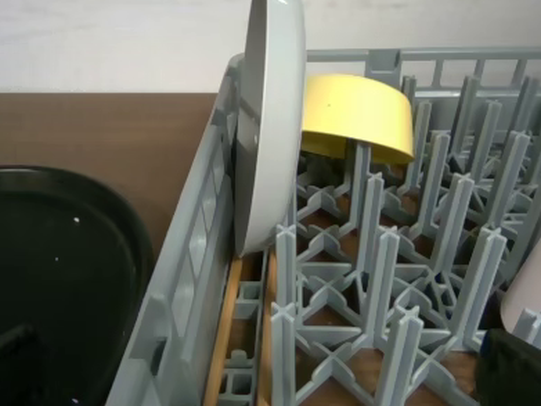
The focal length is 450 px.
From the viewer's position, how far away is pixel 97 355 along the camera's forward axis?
0.937ft

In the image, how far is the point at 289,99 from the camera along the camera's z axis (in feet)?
0.725

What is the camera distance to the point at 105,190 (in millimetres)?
401

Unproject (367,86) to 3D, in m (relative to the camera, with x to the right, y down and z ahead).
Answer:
(0.066, -0.080, 0.307)

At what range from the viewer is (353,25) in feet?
1.839

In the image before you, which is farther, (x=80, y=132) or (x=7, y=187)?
(x=80, y=132)

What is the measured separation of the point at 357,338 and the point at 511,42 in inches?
18.62

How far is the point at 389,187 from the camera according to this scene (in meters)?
0.410

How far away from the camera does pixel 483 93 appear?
43.8 cm

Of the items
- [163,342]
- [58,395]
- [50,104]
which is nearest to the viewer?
[163,342]

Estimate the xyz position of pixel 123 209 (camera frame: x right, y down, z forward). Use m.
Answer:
(-0.125, 0.006, 0.378)

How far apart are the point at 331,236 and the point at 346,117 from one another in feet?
0.302

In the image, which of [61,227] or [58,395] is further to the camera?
[61,227]

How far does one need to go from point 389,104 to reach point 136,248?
0.712 feet

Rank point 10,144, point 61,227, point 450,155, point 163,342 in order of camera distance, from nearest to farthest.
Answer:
1. point 163,342
2. point 61,227
3. point 450,155
4. point 10,144

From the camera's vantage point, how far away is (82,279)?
1.122 ft

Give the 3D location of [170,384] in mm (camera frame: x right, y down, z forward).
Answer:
(-46, 84, 210)

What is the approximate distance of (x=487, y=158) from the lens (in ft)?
1.417

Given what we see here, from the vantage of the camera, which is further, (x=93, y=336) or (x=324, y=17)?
(x=324, y=17)

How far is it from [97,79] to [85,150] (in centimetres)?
16.3

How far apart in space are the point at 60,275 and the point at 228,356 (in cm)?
15.6

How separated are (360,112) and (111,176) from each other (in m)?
0.281

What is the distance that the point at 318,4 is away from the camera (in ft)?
1.800
